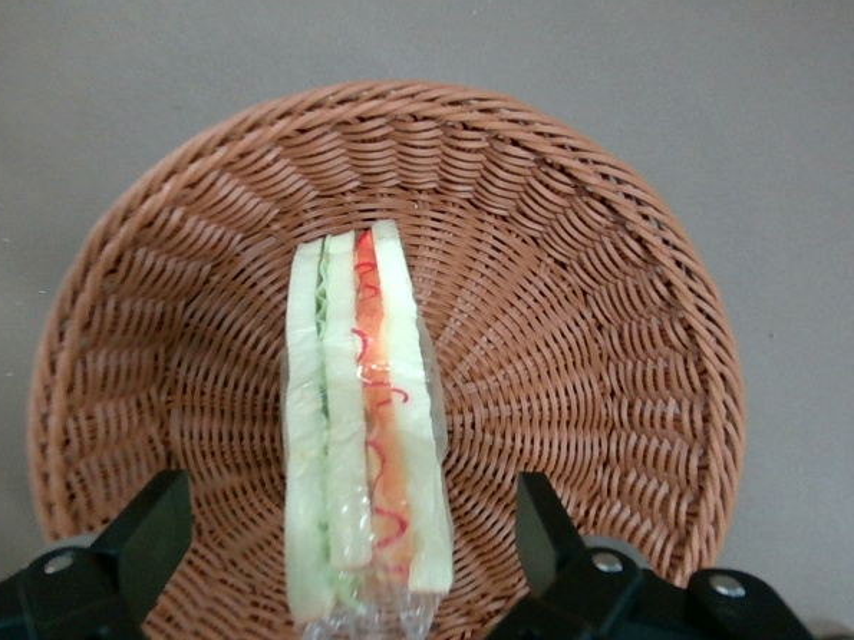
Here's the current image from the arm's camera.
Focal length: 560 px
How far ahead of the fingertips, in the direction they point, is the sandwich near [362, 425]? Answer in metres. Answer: Approx. 0.016 metres.
